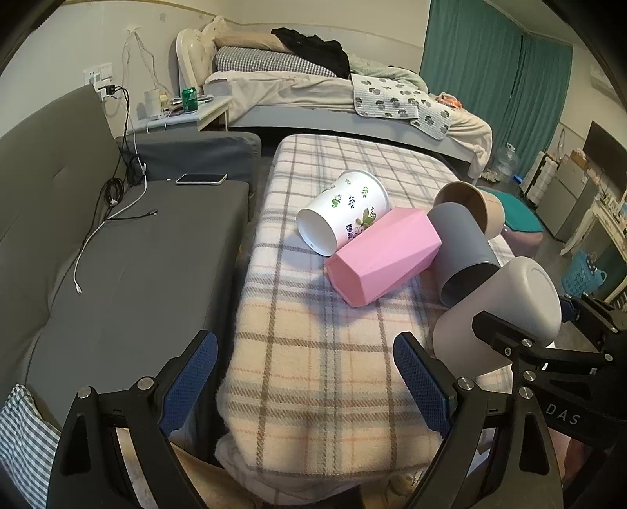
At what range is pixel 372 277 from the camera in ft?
0.572

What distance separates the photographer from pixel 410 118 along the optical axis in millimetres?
1158

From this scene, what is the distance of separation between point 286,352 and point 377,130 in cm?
147.0

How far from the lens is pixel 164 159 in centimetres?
65.4

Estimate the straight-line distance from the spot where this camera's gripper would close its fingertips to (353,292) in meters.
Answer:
0.071

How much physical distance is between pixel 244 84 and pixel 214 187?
0.900 meters

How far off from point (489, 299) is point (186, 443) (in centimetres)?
41.4

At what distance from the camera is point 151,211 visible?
57.7 cm

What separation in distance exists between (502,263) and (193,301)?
1.741 ft

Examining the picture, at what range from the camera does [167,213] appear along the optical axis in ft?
1.889

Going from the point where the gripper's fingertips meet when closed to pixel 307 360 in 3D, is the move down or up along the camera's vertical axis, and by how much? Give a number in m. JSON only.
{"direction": "down", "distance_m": 0.034}

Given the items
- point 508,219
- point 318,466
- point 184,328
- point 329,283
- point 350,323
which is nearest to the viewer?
point 318,466

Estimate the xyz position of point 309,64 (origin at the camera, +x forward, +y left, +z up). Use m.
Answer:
(1.091, -0.031, 1.254)

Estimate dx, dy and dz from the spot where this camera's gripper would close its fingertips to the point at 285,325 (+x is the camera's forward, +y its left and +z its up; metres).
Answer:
(0.059, 0.015, -0.011)

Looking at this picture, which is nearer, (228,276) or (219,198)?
(228,276)

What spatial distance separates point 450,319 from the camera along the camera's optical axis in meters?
0.164

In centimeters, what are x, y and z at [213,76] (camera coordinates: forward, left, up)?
(102.8, 54.2, 114.8)

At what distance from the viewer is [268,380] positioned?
159 mm

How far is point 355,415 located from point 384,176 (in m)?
0.370

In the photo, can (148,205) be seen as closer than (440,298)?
No

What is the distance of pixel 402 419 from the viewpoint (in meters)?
0.143

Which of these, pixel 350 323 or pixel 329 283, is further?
pixel 329 283

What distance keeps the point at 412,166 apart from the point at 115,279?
69.3cm

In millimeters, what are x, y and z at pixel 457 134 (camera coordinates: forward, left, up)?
(1165, -1005, 883)

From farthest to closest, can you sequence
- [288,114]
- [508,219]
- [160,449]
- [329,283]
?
1. [288,114]
2. [508,219]
3. [329,283]
4. [160,449]

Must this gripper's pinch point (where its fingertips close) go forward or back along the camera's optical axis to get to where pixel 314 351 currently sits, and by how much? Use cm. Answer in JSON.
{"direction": "forward", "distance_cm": 4.6}

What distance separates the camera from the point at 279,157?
0.397m
